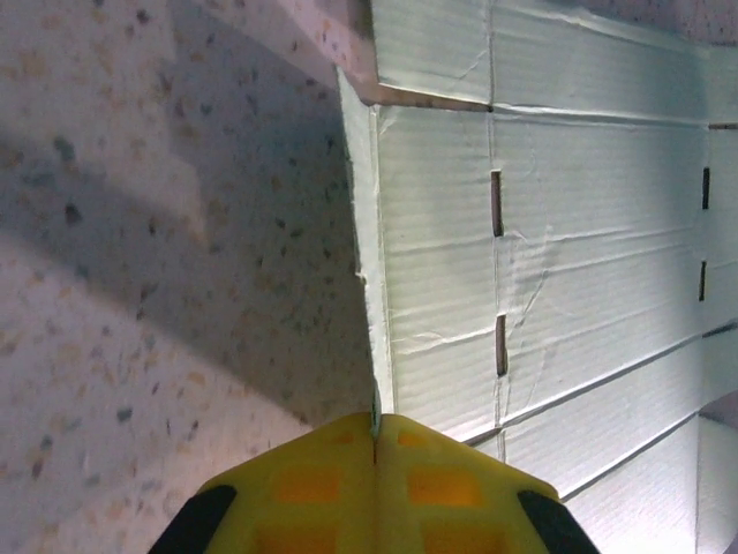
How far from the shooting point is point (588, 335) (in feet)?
0.560

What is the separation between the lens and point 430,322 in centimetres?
13.0

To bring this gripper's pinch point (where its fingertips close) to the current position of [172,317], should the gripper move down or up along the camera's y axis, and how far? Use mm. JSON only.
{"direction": "up", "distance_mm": 26}

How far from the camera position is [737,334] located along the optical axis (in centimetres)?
24.5

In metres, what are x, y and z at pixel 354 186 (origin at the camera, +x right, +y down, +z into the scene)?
(-0.004, -0.023, 0.113)

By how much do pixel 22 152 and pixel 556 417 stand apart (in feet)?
0.565

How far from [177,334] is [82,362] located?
1.8 cm

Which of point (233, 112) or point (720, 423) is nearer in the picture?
point (233, 112)

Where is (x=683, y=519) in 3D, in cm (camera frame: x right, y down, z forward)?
(16.1, 12.4, 22.7)

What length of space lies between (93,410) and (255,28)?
86 mm

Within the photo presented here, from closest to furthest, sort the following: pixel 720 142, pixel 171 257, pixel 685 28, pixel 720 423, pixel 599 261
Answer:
1. pixel 171 257
2. pixel 599 261
3. pixel 685 28
4. pixel 720 142
5. pixel 720 423

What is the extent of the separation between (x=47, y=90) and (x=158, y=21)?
2.5cm

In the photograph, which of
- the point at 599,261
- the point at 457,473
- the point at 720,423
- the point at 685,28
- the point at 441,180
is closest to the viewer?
the point at 457,473

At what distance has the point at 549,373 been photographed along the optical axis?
0.526 ft

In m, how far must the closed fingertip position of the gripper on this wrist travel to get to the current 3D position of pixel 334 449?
0.021

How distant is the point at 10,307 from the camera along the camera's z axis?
79mm

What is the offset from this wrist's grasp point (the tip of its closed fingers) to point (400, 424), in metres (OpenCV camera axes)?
(0.005, -0.006, -0.009)

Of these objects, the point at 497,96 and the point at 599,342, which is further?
the point at 599,342

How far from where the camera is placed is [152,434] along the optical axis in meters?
0.093

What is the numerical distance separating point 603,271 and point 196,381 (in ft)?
0.497

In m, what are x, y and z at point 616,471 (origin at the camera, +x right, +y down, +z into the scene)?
(0.105, 0.083, 0.189)

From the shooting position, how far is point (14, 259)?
0.079 metres

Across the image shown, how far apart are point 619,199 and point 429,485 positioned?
0.153m

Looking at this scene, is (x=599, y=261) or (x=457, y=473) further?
(x=599, y=261)

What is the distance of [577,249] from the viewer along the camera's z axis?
6.44 inches

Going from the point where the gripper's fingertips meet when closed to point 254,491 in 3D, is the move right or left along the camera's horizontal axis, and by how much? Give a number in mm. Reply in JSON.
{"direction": "left", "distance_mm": 17}

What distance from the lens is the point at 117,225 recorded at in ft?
0.285
